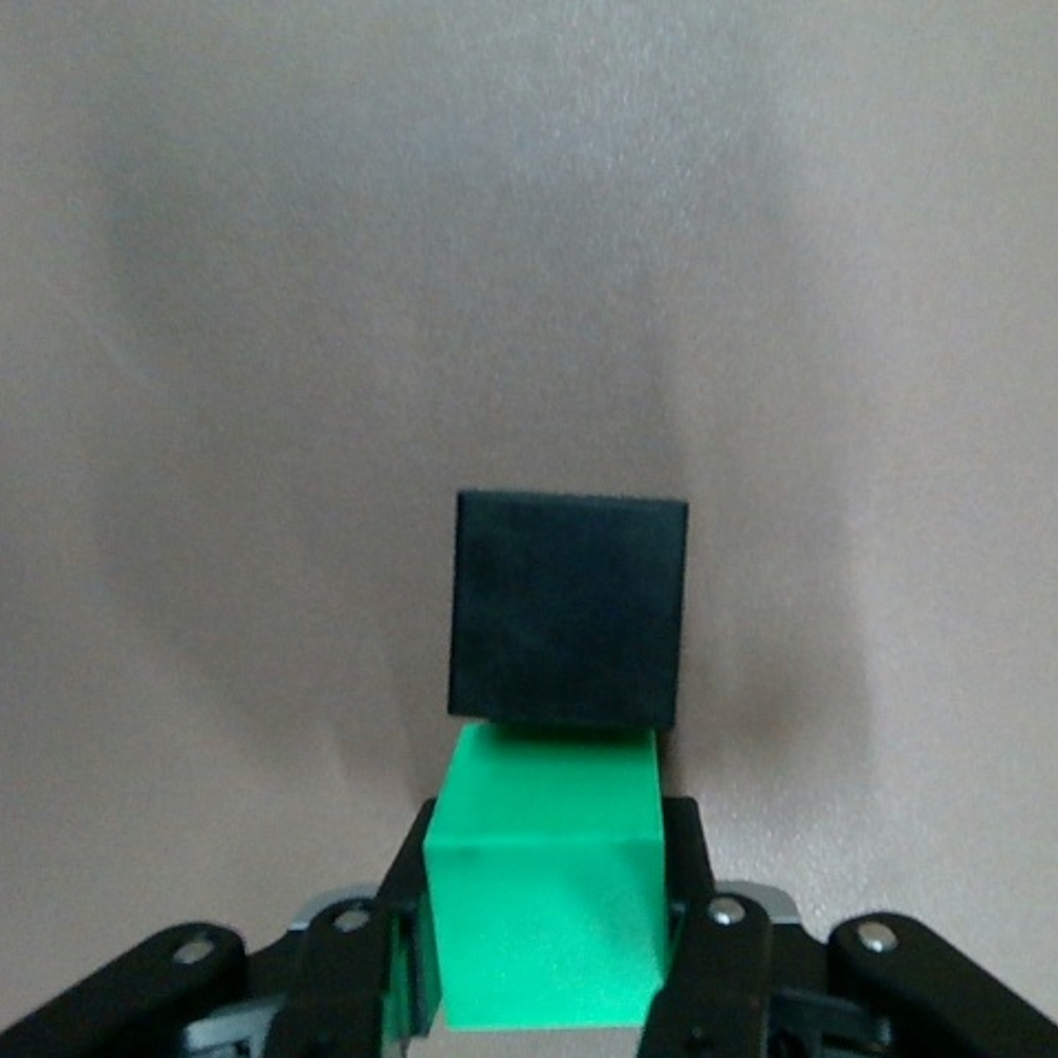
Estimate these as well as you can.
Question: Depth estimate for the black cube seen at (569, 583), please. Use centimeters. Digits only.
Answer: 12.6

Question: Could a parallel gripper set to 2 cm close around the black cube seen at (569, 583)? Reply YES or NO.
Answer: NO

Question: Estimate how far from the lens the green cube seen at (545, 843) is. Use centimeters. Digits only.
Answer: 12.1

